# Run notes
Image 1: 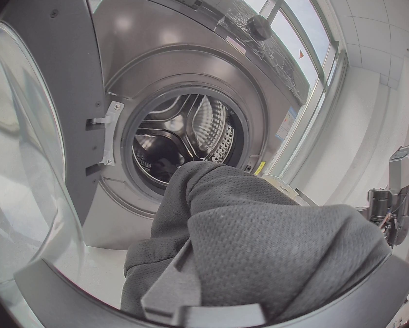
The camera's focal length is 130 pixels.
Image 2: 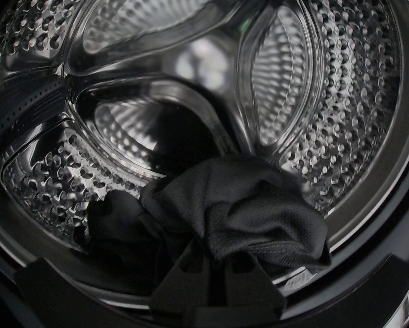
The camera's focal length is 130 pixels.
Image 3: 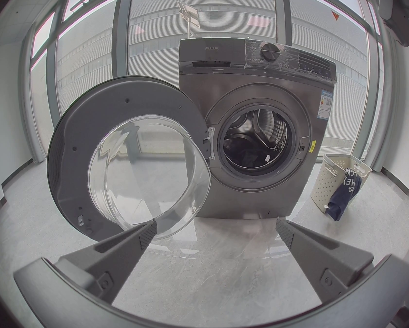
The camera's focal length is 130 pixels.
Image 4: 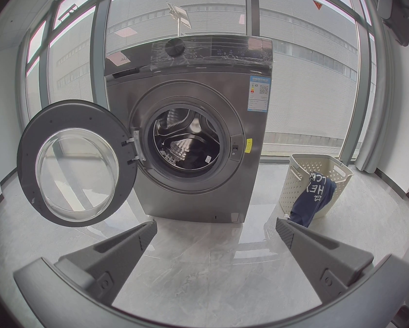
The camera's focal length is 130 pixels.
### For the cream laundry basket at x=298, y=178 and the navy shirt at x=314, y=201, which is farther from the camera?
Of the cream laundry basket at x=298, y=178 and the navy shirt at x=314, y=201, the one with the larger depth is the cream laundry basket.

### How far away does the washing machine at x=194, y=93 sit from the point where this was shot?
Along the camera's viewing axis, the washing machine at x=194, y=93 is 36.8 cm out.

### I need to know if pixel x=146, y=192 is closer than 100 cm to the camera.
yes

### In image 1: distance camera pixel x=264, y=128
In camera coordinates, pixel x=264, y=128 has a depth of 33.8 cm.

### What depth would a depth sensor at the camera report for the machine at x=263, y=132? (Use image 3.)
The camera's distance to the machine at x=263, y=132 comes out to 70.5 cm.

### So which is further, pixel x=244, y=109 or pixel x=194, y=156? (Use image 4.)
For pixel x=244, y=109 versus pixel x=194, y=156, the deeper object is pixel x=194, y=156.

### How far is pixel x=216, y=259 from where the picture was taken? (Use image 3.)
Pixel x=216, y=259 sits 51.2 cm from the camera.

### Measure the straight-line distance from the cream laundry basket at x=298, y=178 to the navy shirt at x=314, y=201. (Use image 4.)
The estimated distance from the navy shirt at x=314, y=201 to the cream laundry basket at x=298, y=178 is 15.1 cm.

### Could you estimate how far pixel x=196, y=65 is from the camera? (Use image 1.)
The distance between the lens and pixel x=196, y=65 is 19.9 cm.

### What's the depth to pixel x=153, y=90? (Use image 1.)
Pixel x=153, y=90 sits 19.7 cm from the camera.

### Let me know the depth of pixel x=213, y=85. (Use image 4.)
The depth at pixel x=213, y=85 is 34.2 cm.

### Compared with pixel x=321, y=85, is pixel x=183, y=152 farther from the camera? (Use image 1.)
no

